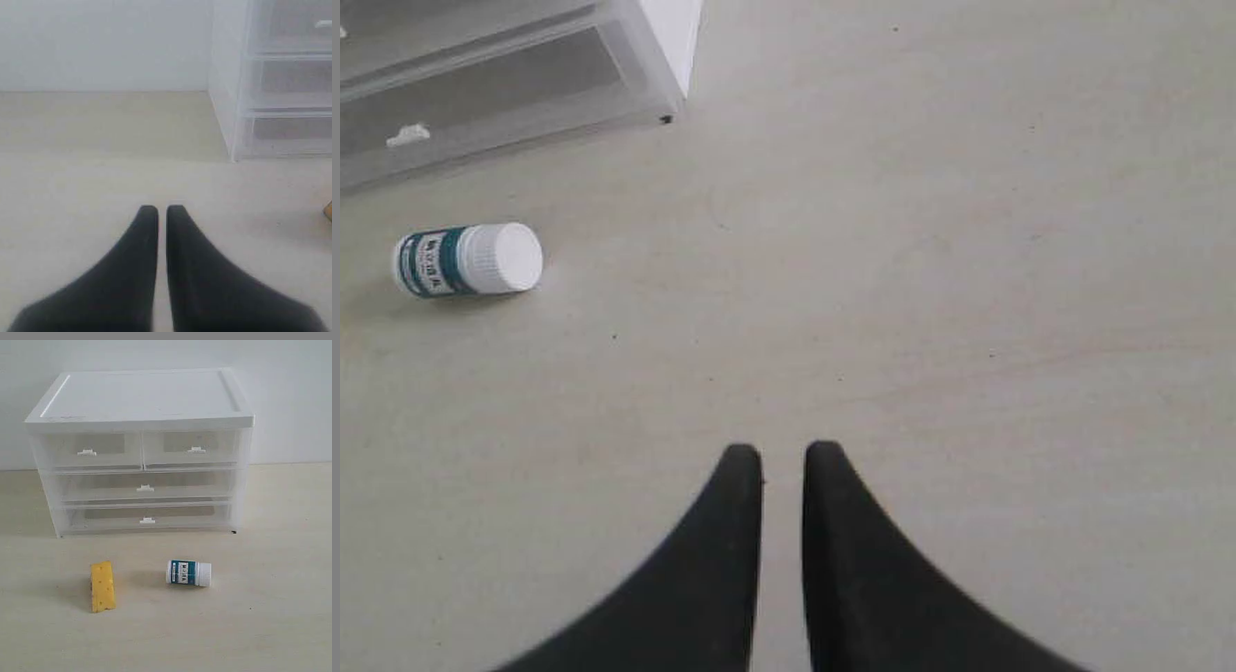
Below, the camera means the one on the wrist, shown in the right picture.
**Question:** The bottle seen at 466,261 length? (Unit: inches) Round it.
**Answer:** 3 inches

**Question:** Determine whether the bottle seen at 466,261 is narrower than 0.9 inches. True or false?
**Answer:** false

